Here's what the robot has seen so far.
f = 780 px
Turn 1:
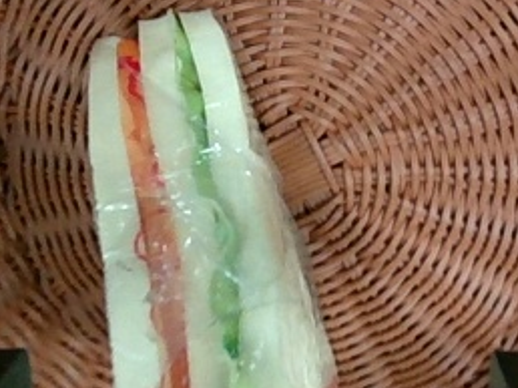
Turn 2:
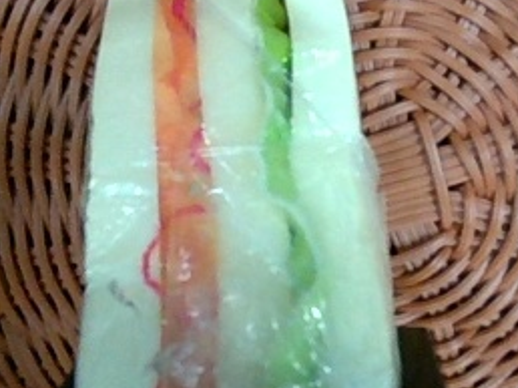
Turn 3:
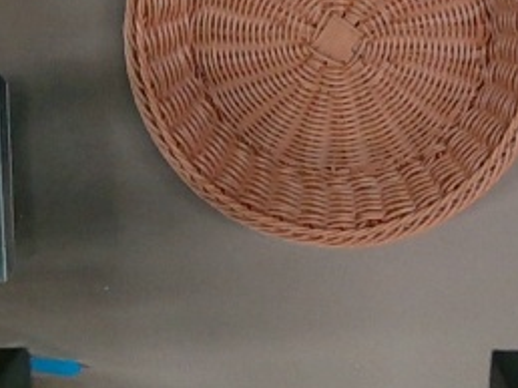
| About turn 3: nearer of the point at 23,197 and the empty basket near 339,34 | The empty basket near 339,34. |
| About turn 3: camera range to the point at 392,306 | 0.651 m. |
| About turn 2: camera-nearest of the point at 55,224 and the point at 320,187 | The point at 320,187. |
